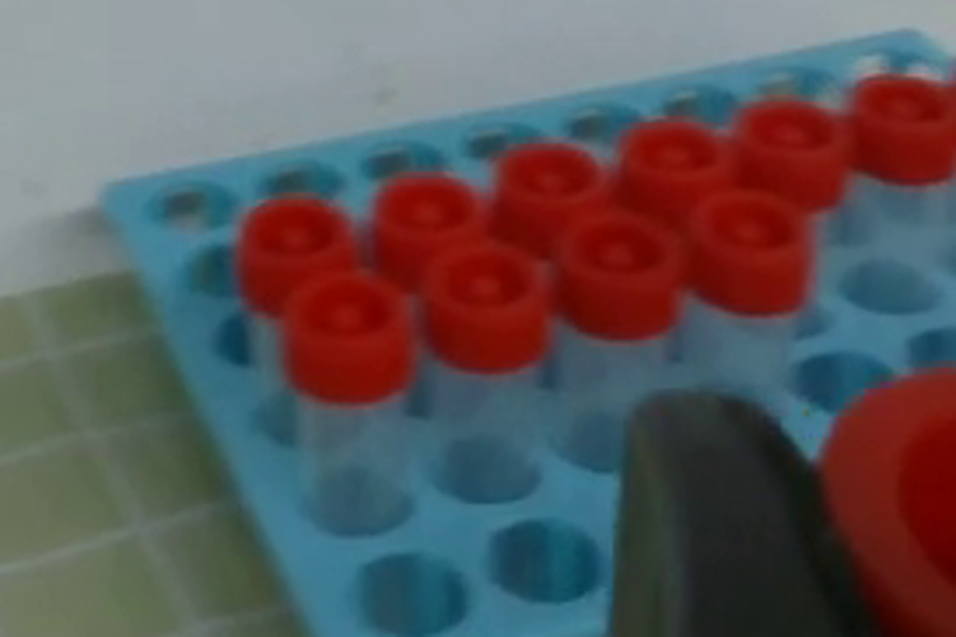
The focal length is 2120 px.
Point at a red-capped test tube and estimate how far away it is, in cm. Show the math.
Position in the image: (481, 295)
Opposite edges: (428, 372), (537, 372)
Size in the image = 537 - 428 = 109 px
Real size: about 2.6 cm
Depth = focal length * real size / size in the image = 2120 * 2.6 / 109 = 50.6 cm
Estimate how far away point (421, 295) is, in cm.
51.4
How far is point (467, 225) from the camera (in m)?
0.535
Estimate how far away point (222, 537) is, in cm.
60.9
